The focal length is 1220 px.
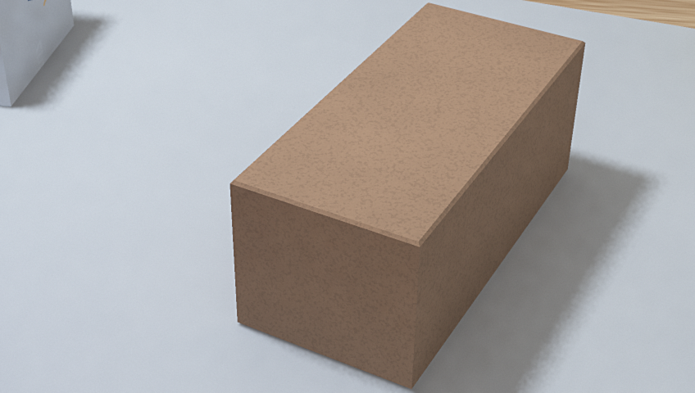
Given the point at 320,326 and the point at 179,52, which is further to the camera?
the point at 179,52

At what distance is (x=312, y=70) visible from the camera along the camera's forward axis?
1.487ft

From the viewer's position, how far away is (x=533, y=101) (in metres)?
0.344

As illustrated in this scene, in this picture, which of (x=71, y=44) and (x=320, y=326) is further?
(x=71, y=44)

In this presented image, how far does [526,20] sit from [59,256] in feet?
0.721

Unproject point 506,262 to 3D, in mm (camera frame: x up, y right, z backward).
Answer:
(-20, 47, -362)

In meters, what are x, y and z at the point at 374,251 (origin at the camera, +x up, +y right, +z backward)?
(-0.013, 0.007, -0.298)

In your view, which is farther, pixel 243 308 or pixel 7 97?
pixel 7 97

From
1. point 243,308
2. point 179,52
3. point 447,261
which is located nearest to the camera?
point 447,261

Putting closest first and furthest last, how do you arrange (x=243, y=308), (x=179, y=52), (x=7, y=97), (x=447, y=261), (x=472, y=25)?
(x=447, y=261)
(x=243, y=308)
(x=472, y=25)
(x=7, y=97)
(x=179, y=52)

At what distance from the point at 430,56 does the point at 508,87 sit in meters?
0.028

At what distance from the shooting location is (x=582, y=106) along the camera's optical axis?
435mm

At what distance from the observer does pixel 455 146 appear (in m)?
0.325

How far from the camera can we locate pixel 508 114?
33.8 cm

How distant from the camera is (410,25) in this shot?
380 mm

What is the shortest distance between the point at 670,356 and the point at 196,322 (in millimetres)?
129

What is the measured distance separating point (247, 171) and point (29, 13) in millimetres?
161

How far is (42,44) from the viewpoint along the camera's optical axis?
0.450 m

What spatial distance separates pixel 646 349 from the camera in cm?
33.2

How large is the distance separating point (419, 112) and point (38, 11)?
174 mm

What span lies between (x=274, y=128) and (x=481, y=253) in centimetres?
11.0

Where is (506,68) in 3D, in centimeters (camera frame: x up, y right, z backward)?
(3.8, 4.6, -35.9)

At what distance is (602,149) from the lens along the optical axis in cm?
41.2
